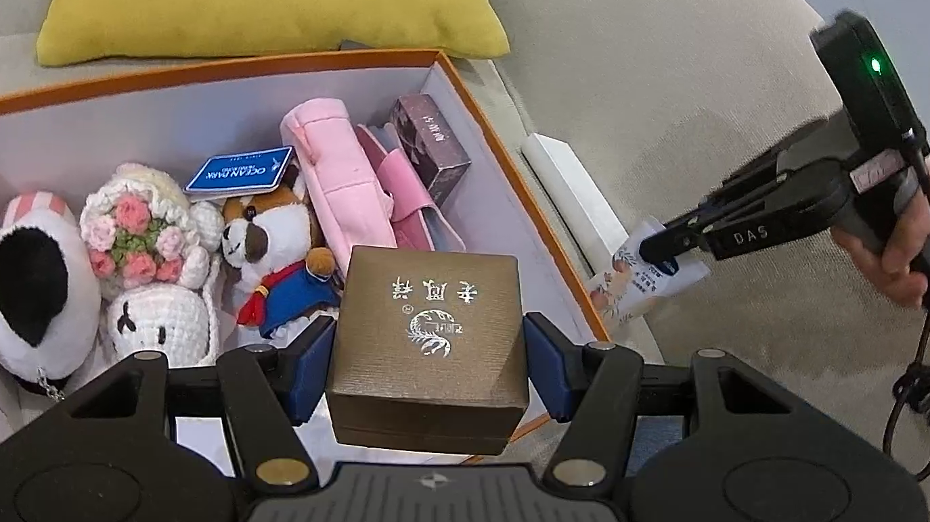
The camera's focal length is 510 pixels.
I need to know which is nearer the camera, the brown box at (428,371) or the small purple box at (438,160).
the brown box
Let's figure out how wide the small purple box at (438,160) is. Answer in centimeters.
around 2.9cm
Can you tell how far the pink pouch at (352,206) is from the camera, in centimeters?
around 25.5cm
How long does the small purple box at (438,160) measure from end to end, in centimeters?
around 6.1cm
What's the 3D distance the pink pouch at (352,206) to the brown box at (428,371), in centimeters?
around 14.5cm
